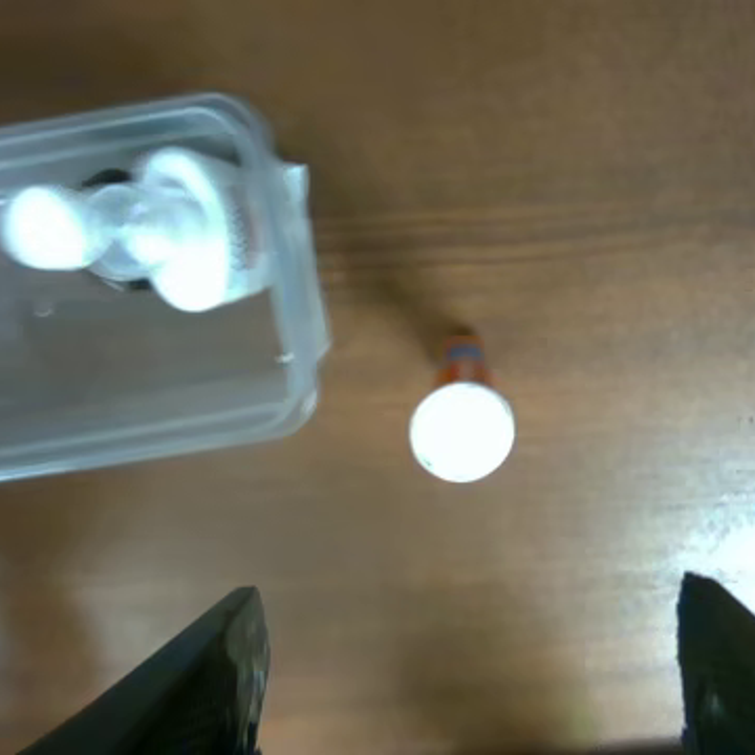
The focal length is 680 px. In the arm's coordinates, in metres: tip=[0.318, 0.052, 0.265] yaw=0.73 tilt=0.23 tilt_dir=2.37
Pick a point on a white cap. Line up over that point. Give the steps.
White cap: pixel (462, 426)
Going straight down, the gripper lands at: (453, 397)
Offset right in the picture ≈ 0.003 m
Offset up in the picture ≈ -0.010 m
Picture right, in the arm's axes = (cos(yaw), sin(yaw)) = (cos(0.73), sin(0.73)) = (0.745, 0.667)
Picture up, in the arm's axes = (-sin(yaw), cos(yaw)) = (-0.667, 0.745)
Move = offset right · picture right + offset up · picture up = 0.003 · (0.745, 0.667) + (-0.010) · (-0.667, 0.745) = (0.009, -0.005) m
Goal = tip + move = (0.318, 0.052) + (0.009, -0.005) = (0.327, 0.047) m
Length of the move = √(0.009² + (-0.005)²) = 0.010 m
Lined up to begin with (within 0.02 m)? 0.010 < 0.02, so yes
